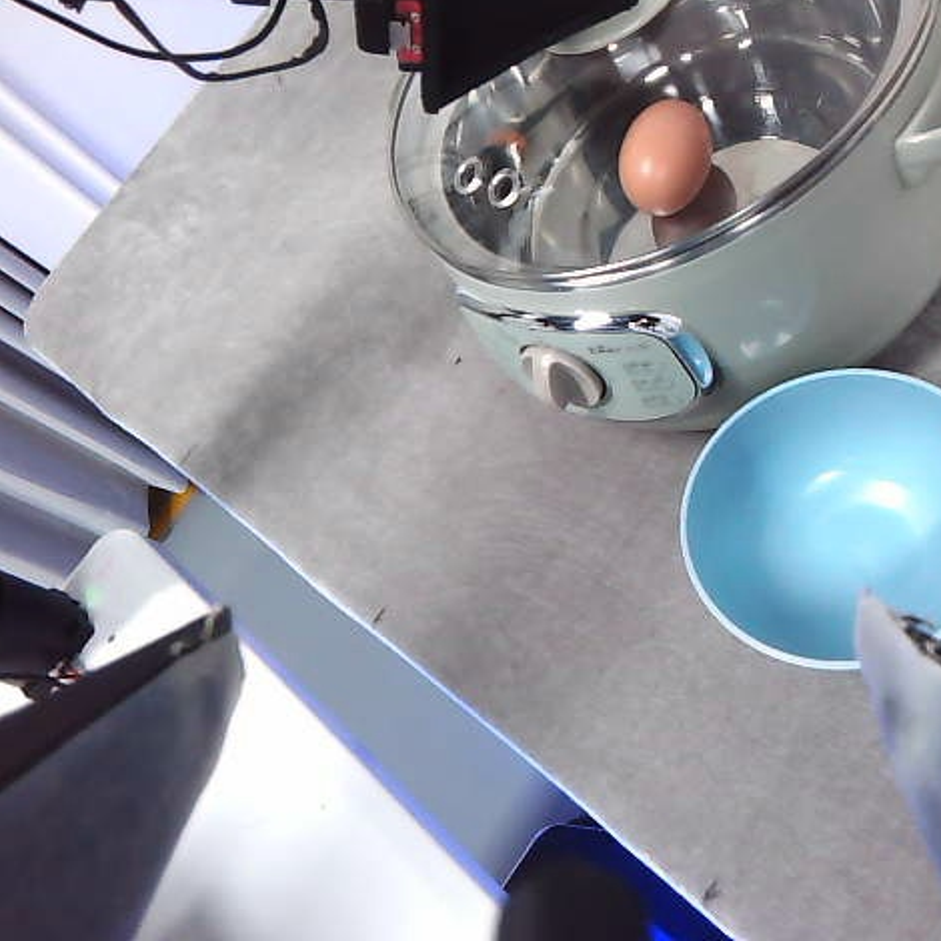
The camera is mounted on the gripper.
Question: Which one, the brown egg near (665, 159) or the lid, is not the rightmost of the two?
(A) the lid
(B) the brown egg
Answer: (A) the lid

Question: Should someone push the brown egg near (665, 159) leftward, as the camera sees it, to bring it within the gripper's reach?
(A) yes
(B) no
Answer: (A) yes

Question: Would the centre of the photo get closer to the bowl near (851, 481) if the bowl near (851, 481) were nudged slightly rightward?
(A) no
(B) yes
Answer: (A) no

